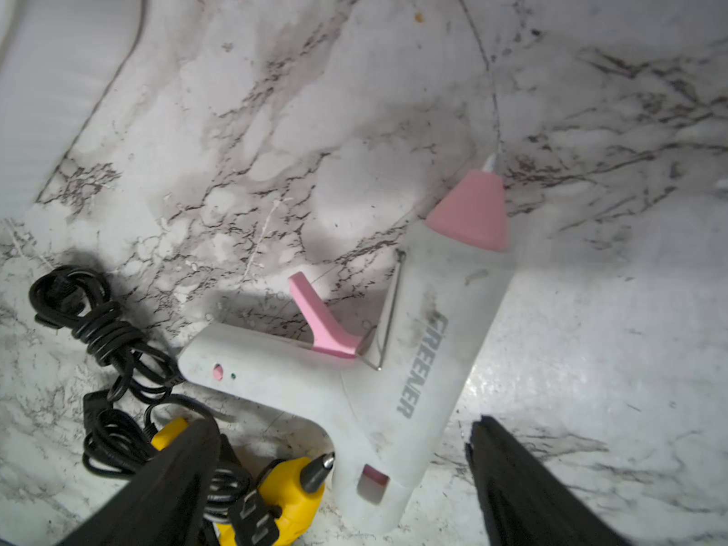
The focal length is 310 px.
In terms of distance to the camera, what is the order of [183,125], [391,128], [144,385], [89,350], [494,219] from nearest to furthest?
[494,219]
[391,128]
[183,125]
[89,350]
[144,385]

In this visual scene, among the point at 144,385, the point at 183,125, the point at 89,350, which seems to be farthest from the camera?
the point at 144,385

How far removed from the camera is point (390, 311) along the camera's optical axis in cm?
12.3

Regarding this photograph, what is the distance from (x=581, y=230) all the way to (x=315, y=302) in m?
0.116

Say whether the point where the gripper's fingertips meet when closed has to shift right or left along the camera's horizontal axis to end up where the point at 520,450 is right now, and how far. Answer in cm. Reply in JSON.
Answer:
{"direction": "right", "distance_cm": 4.6}

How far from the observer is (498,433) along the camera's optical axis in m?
0.091

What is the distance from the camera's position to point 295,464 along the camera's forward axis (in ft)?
0.580

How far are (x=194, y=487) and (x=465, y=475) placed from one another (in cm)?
14.0

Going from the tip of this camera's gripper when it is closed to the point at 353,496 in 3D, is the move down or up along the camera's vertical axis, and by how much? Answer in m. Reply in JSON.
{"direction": "down", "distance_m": 0.048}

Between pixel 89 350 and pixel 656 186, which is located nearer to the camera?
pixel 656 186

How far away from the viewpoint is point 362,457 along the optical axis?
13.7 cm

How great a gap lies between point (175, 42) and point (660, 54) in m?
0.215

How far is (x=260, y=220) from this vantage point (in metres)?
0.168

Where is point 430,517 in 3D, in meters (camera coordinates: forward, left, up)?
(0.182, -0.037, -0.131)

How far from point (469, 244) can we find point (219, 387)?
141 millimetres

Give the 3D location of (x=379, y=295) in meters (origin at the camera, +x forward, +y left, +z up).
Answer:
(0.159, -0.007, -0.010)

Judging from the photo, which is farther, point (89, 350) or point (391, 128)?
point (89, 350)

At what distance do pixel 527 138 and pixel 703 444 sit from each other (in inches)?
5.35

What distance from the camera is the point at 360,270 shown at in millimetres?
159

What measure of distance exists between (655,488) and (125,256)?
1.044 feet

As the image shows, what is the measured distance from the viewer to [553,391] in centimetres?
14.7

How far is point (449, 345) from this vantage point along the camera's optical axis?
0.376ft

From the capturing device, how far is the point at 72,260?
0.735 ft

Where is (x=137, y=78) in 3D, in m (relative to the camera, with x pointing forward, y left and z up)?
(0.168, 0.134, 0.107)

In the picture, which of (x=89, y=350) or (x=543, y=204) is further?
(x=89, y=350)

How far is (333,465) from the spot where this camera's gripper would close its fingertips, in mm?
72

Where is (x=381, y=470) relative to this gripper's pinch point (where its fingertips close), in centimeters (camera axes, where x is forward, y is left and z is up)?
(3.8, -1.3, -3.1)
